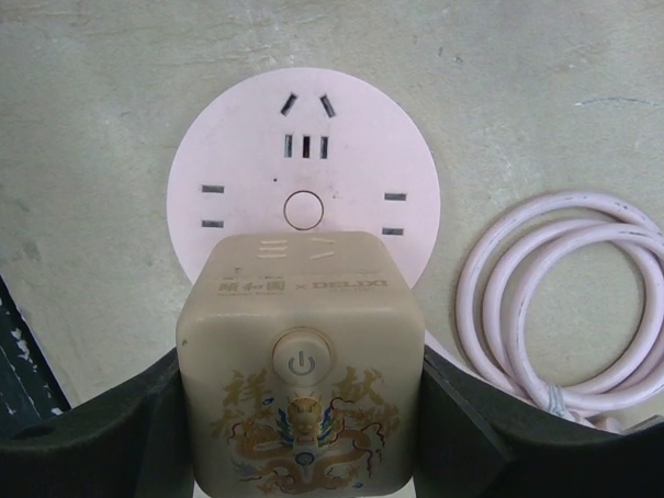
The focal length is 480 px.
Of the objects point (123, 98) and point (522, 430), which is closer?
point (522, 430)

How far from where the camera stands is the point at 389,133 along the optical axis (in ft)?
0.562

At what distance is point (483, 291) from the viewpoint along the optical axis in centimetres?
21.4

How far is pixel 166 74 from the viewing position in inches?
7.50

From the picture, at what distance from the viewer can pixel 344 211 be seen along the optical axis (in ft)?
0.572

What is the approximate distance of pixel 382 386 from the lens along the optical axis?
109mm

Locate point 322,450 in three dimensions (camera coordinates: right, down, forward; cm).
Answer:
(-0.2, 4.7, 11.0)

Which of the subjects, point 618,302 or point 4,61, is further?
point 618,302

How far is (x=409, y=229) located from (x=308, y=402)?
0.086 metres

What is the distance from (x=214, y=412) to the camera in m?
0.108

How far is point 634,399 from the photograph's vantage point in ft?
0.730

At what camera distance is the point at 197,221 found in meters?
0.173

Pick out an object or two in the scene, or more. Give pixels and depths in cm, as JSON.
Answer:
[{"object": "round pink socket", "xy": [303, 133], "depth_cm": 17.0}, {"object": "beige cube plug", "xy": [297, 369], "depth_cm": 10.6}]

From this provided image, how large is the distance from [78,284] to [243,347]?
13.2cm

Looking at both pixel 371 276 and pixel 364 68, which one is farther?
pixel 364 68

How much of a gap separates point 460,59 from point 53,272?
194 millimetres

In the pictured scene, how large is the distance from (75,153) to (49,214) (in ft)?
0.094

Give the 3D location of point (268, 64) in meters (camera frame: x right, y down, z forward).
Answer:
(-0.026, -0.074, 0.192)
